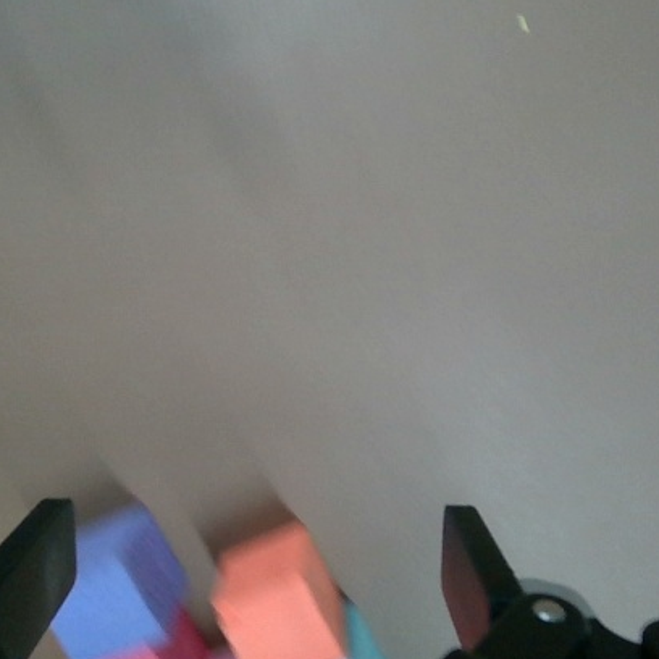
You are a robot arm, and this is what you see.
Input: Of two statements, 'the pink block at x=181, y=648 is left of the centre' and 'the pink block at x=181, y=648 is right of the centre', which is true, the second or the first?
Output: the first
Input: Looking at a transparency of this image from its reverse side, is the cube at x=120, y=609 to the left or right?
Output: right
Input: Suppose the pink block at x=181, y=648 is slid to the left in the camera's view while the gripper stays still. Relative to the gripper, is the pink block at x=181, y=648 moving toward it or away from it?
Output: away from it
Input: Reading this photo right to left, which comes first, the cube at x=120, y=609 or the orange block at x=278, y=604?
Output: the orange block
